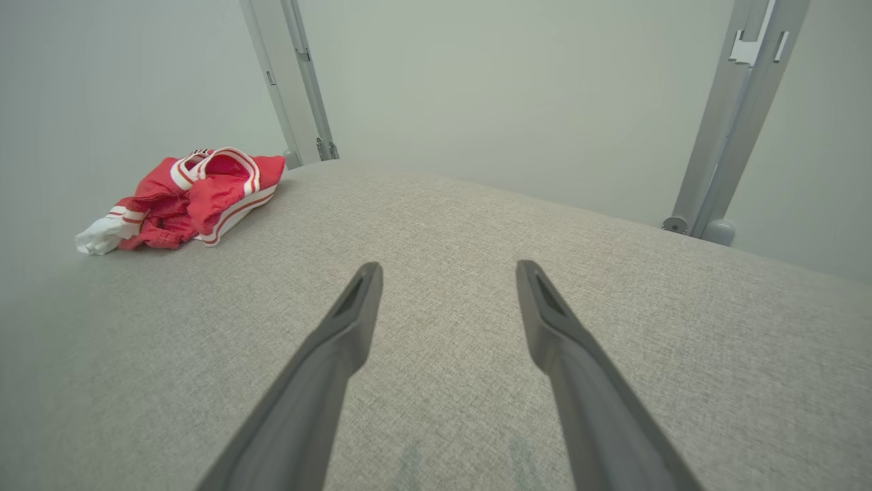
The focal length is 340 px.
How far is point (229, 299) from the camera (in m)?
0.263
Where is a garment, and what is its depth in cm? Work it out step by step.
Pixel: (184, 198)
Edges: (176, 158), (183, 245)
Apparent span = sqrt((183 - 176)**2 + (245 - 158)**2) = 87 px
Actual span ~ 9.6 cm
Distance = focal length * actual span / apparent span = 340 * 9.6 / 87 = 37.5 cm
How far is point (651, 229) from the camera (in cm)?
30.9
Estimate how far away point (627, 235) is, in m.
0.293
